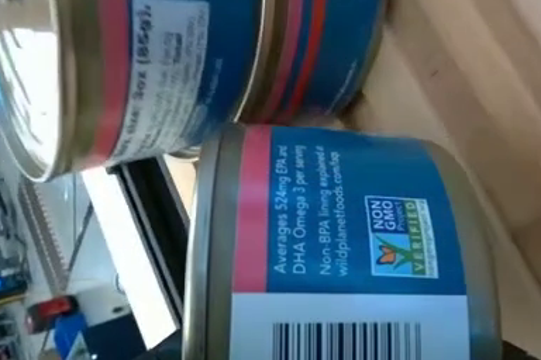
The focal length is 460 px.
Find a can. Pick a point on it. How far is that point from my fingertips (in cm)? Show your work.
Where the fingertips would meet: at (309, 317), depth ≈ 11.0 cm
Can: at (343, 350), depth ≈ 6.2 cm
Forward = object depth − fingertip depth = 6.2 − 11.0 = -4.8 cm
Right of the fingertips ≈ 0.0 cm
Down from the fingertips ≈ -0.4 cm
Total distance = √(forward² + right² + down²) = √((-4.8)² + 0.0² + (-0.4)²) = 4.8 cm
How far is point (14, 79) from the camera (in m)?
0.102
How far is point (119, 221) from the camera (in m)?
0.317
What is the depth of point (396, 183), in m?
0.075
